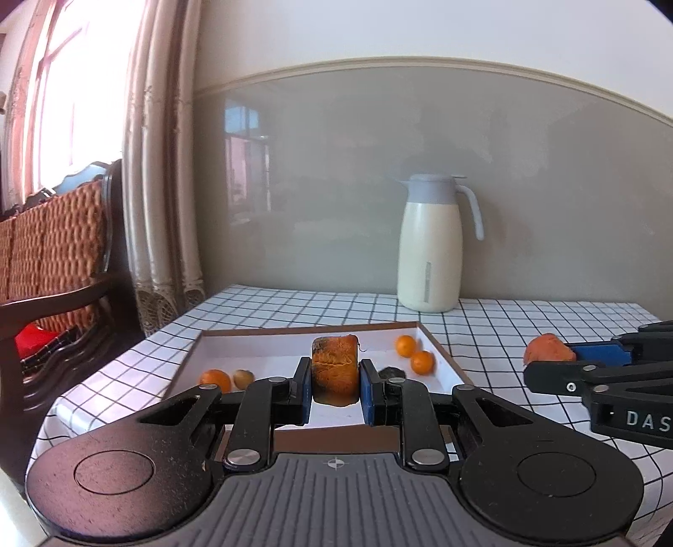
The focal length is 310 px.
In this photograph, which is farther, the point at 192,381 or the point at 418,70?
the point at 418,70

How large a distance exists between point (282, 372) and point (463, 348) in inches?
11.34

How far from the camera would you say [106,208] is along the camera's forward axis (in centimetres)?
70.9

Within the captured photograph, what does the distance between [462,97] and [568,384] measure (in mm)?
689

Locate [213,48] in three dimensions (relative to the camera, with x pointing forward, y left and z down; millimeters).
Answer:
(661, 359, -709)

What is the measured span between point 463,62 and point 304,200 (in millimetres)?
524

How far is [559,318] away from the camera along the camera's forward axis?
55.7cm

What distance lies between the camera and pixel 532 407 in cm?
32.1

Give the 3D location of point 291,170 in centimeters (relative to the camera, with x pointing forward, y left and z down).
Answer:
(72.0, 11.0, -29.4)

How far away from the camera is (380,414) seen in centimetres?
9.7

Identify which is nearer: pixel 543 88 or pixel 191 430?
pixel 191 430

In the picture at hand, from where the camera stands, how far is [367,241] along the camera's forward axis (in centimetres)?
72.8

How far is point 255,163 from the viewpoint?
0.732 meters

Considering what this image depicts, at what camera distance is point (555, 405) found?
0.314 metres

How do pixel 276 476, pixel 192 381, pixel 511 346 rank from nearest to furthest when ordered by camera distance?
pixel 276 476
pixel 192 381
pixel 511 346

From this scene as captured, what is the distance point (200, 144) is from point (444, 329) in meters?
0.772

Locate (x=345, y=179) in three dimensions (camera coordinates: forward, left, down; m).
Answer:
(0.699, -0.020, -0.259)

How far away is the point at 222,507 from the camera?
0.044m

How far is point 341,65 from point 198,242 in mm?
610

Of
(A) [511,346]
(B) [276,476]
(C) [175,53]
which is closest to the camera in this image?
(B) [276,476]

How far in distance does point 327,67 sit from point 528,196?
56.9 cm

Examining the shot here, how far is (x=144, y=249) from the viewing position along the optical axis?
2.292 ft

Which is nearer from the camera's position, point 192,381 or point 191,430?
point 191,430
